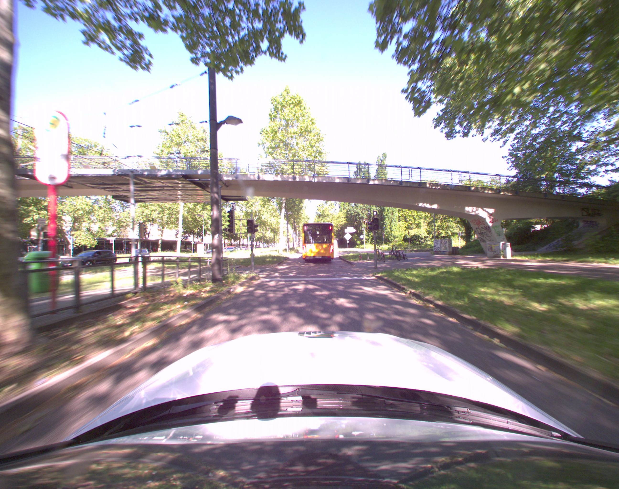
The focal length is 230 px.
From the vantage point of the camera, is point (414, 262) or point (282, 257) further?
point (282, 257)

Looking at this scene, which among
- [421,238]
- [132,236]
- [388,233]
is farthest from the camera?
[388,233]

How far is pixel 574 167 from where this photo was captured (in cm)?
2129

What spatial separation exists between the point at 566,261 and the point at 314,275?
1217 centimetres

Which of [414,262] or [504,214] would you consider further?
[504,214]

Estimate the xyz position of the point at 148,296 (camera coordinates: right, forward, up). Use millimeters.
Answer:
(-4094, 5726, -1300)

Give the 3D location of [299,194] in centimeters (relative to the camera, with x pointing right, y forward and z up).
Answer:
(-92, 1520, 319)

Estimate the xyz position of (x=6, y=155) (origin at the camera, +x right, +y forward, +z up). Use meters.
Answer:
(-3.90, 2.94, 1.10)

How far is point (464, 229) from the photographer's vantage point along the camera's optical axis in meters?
33.4

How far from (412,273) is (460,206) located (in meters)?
9.54

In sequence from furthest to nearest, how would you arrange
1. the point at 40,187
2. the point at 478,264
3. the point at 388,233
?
the point at 388,233 > the point at 40,187 > the point at 478,264

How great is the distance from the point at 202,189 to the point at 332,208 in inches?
1700

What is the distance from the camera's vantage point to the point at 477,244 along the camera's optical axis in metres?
22.0

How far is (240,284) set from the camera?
333 inches

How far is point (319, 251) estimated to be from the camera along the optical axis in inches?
708

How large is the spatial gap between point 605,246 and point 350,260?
14752mm

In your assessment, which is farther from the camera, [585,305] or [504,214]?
[504,214]

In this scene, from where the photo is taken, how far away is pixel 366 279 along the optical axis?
32.4 feet

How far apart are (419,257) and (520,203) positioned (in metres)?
7.70

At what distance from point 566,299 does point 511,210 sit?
15.0m

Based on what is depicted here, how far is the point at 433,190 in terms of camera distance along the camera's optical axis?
15.5 metres

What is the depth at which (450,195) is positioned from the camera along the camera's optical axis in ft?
52.8

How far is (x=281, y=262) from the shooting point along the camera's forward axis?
19.4 m
